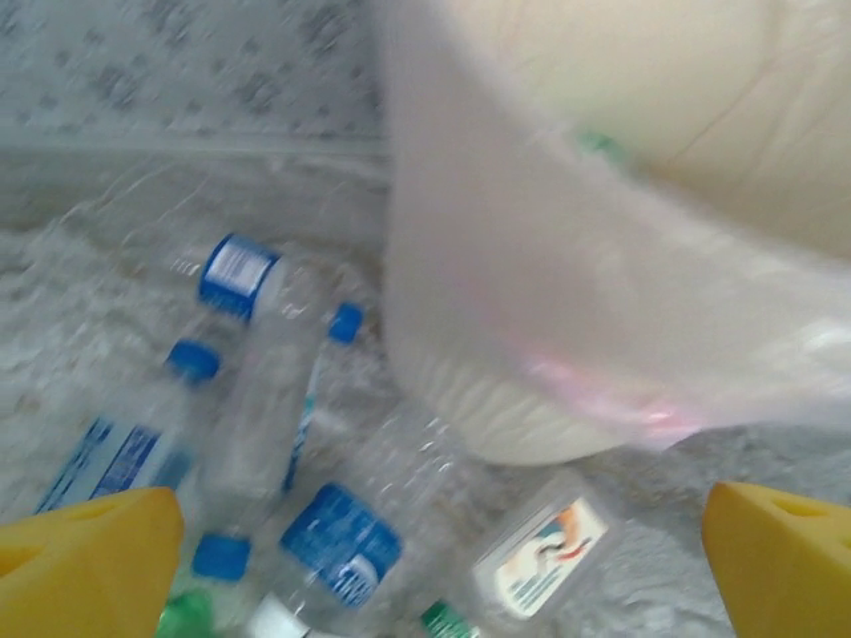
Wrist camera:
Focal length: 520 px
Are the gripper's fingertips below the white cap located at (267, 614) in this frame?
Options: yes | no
no
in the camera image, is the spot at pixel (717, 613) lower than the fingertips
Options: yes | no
yes
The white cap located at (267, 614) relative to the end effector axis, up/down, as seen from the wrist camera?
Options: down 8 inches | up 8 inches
down 8 inches
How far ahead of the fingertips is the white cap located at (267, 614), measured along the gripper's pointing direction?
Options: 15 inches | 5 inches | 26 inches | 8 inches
5 inches
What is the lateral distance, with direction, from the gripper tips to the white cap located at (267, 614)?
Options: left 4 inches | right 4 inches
left 4 inches
